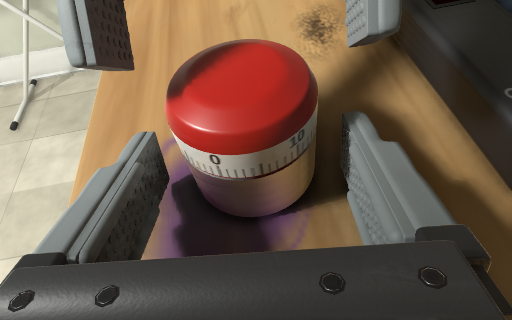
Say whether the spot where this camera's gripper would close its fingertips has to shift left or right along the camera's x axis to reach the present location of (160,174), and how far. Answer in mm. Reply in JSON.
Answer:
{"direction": "left", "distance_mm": 42}

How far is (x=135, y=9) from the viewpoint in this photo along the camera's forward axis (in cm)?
29.7

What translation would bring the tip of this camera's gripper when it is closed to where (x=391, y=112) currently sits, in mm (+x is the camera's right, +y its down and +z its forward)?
(80, -21, 30)

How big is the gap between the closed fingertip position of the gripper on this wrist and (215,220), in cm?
3.8

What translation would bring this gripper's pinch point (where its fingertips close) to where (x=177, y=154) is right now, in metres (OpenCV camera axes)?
(-0.042, 0.003, 0.029)

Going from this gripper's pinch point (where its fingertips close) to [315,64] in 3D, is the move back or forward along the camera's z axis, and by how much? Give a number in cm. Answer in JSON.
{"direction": "forward", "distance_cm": 6.4}

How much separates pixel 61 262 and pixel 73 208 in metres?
0.024

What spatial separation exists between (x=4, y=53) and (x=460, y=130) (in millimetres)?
2211

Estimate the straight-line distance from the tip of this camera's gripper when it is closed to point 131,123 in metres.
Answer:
0.092

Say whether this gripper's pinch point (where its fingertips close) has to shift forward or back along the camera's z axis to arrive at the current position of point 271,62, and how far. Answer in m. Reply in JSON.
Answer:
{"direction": "back", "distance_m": 0.031}

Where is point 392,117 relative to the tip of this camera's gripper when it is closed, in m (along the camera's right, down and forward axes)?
(0.080, -0.018, 0.027)

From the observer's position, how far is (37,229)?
1234mm

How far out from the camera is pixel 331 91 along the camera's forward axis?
199 millimetres

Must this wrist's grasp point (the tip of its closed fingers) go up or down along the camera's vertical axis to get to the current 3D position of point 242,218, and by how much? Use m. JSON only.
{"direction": "down", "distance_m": 0.034}

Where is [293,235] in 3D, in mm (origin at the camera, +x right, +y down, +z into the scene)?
(17, 34, 145)

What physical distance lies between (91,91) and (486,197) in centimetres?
190.6

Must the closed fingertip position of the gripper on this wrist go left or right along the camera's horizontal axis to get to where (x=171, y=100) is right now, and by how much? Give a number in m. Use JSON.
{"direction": "left", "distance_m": 0.029}

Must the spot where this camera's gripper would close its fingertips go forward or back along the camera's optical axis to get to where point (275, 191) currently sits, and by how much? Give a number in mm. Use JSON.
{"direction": "back", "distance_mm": 18}

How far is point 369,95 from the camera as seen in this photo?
193 millimetres

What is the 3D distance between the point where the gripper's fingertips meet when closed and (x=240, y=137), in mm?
45
